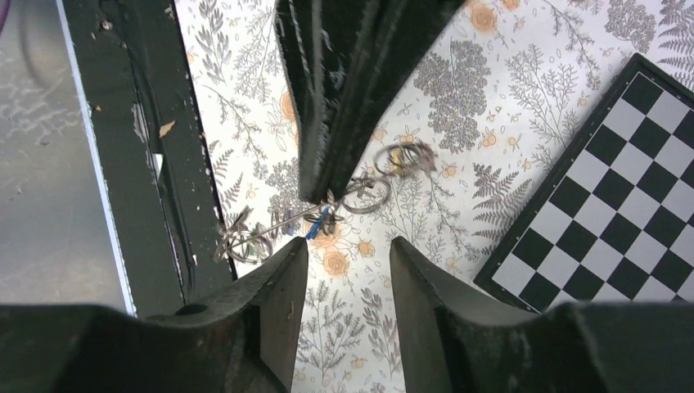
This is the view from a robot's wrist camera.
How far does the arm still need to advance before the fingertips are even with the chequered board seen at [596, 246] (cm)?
13.1 centimetres.
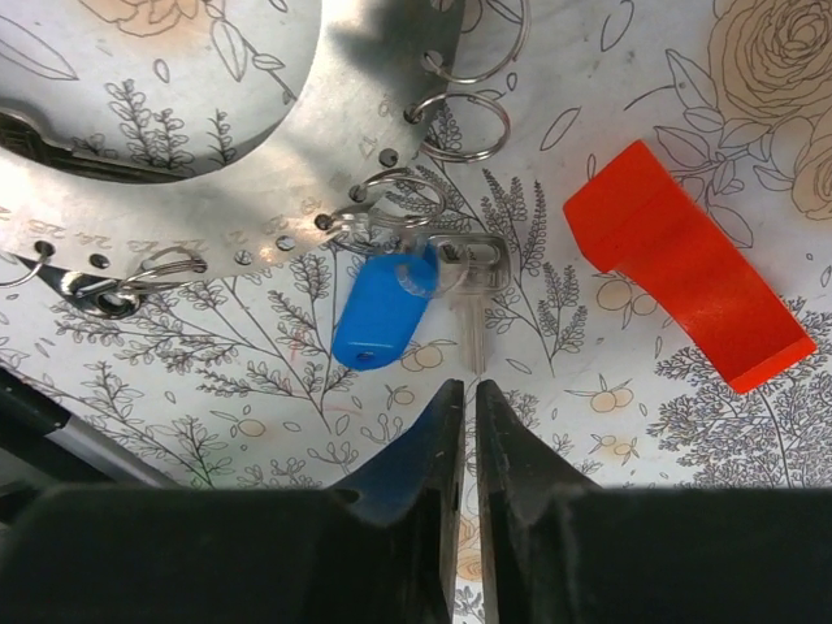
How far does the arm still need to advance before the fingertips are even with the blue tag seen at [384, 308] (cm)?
1.9 centimetres.
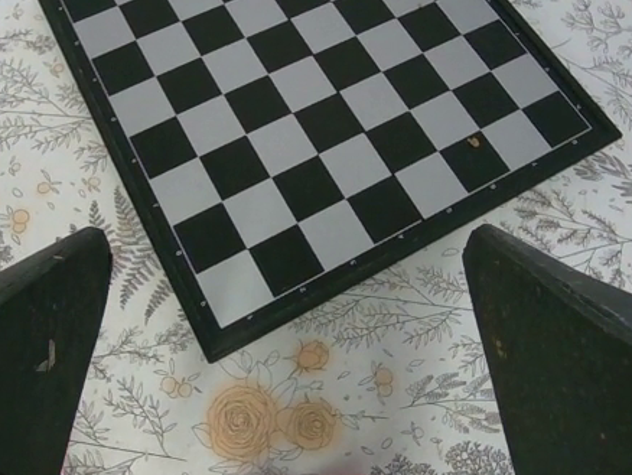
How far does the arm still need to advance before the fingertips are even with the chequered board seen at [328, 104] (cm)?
22.8 centimetres.
